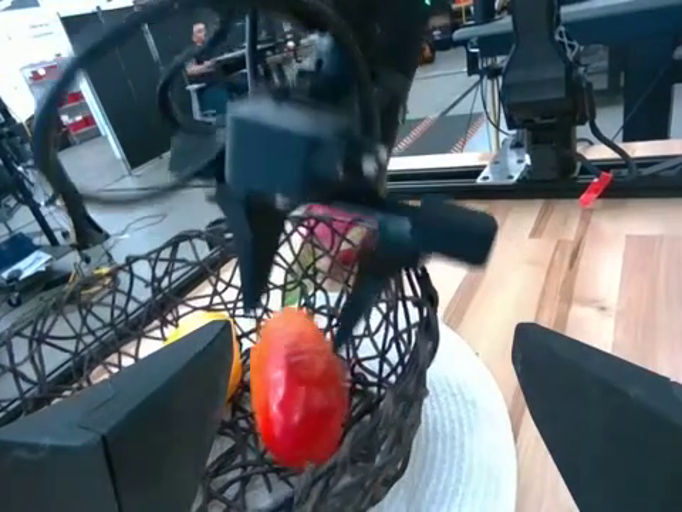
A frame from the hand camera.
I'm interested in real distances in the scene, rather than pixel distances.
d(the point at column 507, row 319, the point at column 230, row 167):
11.0 in
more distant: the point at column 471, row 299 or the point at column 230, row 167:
the point at column 471, row 299
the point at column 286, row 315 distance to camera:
12.7 in
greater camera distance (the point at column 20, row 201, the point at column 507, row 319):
the point at column 20, row 201
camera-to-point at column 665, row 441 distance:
2.5 in
